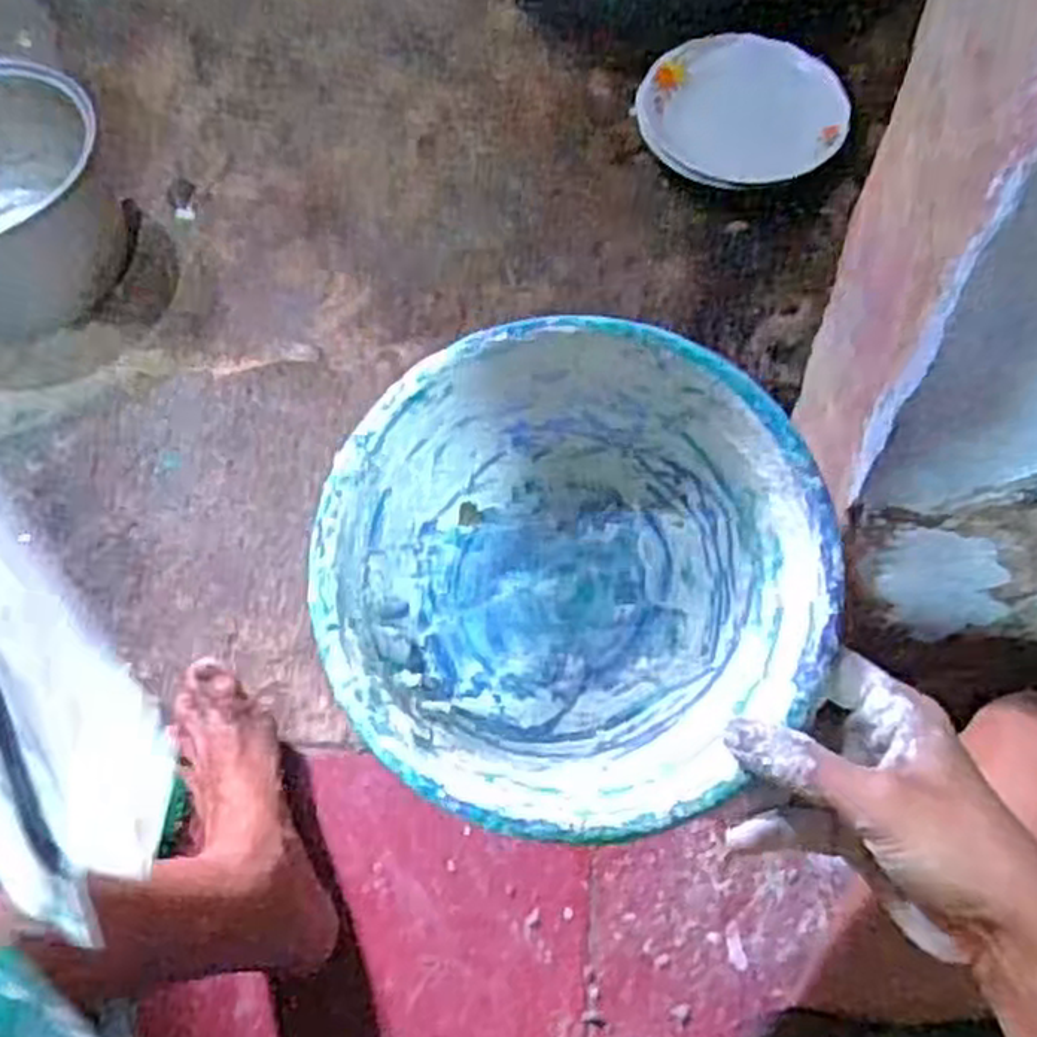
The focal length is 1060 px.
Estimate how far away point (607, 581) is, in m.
0.402
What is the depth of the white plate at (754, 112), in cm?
109.6
